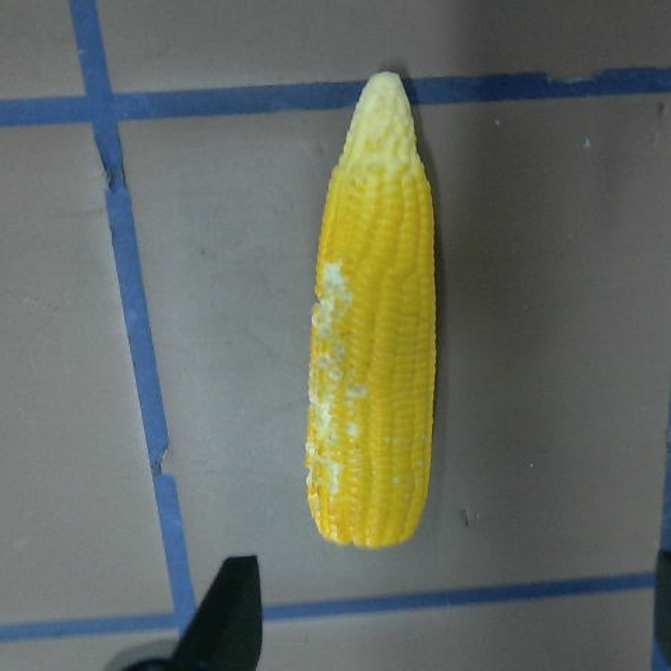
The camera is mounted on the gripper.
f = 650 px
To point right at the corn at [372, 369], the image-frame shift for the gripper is up.
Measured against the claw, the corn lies left.
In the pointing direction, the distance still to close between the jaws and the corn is 3 in.
